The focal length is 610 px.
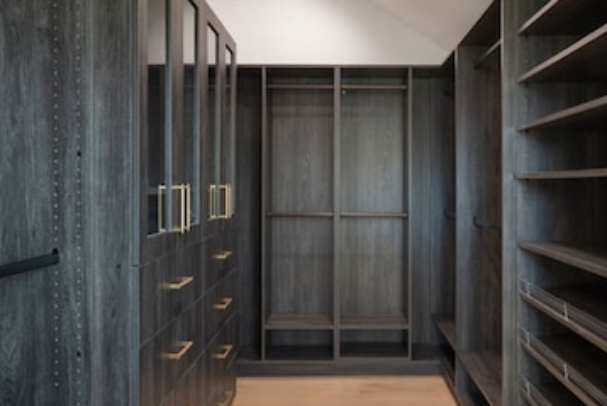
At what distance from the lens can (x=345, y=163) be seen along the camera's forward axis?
171 inches

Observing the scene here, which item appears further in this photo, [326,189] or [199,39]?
[326,189]

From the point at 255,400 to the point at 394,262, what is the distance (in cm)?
144

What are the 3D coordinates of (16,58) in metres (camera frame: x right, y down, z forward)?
(-0.77, -0.38, 1.67)

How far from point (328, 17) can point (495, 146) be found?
1.66 metres

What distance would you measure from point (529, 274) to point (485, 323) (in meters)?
1.05

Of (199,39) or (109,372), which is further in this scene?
(199,39)

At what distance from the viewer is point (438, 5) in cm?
358

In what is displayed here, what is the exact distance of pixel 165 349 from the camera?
1960 mm

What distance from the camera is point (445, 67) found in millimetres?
3970

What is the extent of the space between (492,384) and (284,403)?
1244 millimetres

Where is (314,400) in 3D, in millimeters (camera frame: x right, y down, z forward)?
(66, 1153, 3519)

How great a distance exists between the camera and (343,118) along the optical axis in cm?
436

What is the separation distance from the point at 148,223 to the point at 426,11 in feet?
8.58

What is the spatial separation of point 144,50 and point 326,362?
269 cm

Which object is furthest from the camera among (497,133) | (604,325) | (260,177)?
(260,177)

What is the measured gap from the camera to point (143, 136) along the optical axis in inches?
69.2

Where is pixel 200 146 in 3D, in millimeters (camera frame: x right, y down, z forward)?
(-415, -225, 2495)

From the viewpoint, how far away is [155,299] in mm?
1856

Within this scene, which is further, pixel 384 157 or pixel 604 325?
pixel 384 157

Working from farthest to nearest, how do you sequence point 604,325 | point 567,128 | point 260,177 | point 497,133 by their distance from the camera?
point 260,177, point 497,133, point 567,128, point 604,325

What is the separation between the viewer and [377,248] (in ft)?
14.3

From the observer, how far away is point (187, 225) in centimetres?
224
